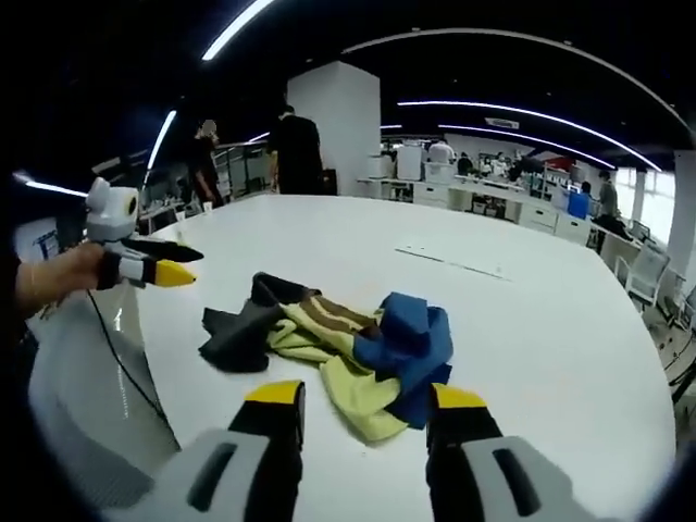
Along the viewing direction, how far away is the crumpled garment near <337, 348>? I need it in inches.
Approx. 9.9 in.
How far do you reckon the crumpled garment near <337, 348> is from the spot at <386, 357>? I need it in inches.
Approx. 2.2 in.
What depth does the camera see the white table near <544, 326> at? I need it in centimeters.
Approx. 28.5 cm.
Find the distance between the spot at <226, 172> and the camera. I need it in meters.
Approx. 4.784 m.
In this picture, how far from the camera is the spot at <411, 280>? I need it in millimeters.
Approx. 434 mm.
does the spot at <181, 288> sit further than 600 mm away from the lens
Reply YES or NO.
NO.
